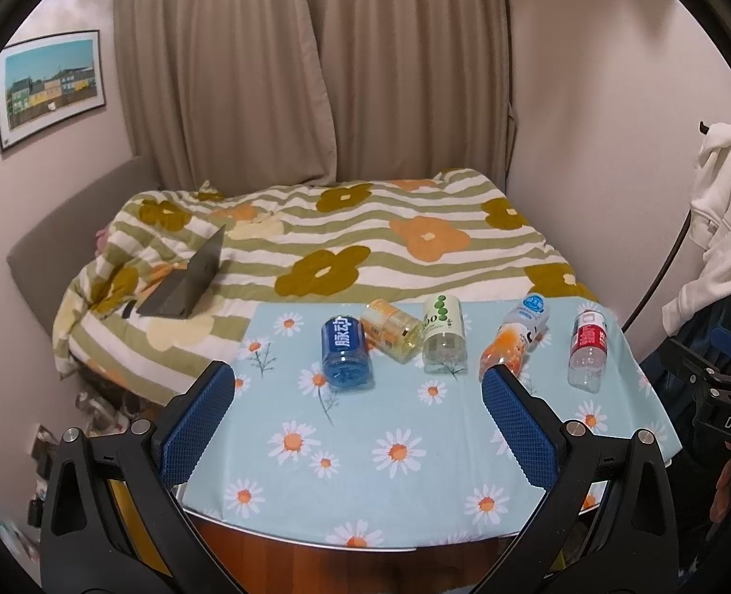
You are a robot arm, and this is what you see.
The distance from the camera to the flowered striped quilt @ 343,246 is 0.981 meters.
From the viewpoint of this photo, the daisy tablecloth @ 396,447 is 0.333 meters away.
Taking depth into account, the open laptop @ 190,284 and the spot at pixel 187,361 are 0.221 meters apart.
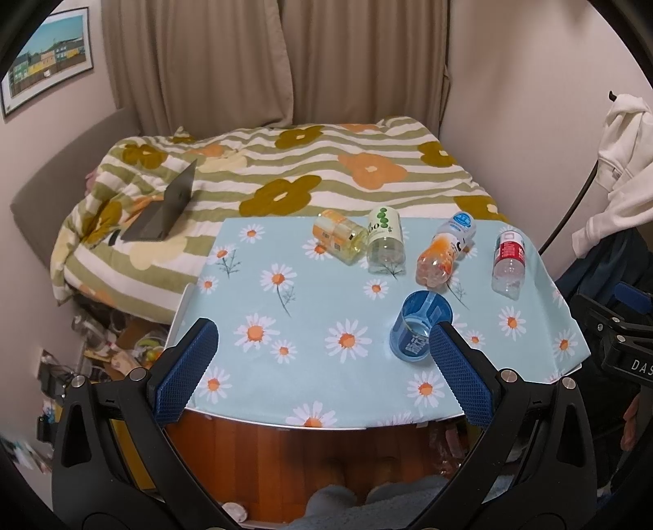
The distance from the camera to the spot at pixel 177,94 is 1.208 meters.
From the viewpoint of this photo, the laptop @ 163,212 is 0.692 meters away.
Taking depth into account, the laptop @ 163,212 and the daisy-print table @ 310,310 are 0.632 meters apart.
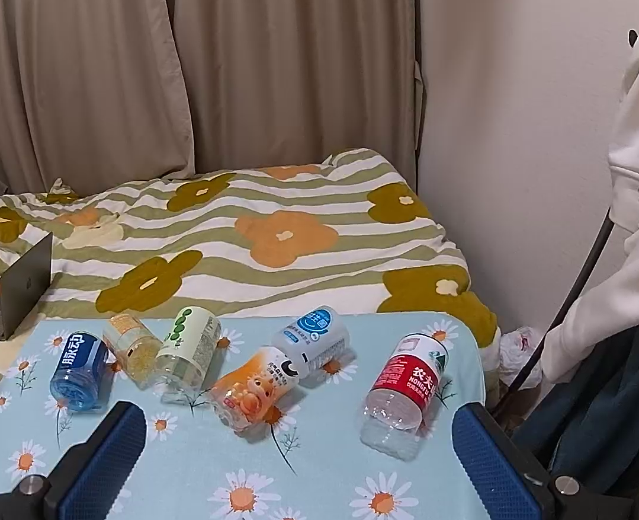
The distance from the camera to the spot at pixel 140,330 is 0.406 meters.
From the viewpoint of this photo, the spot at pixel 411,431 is 0.334 meters away.
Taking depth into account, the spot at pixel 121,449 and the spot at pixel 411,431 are 0.318 meters apart.
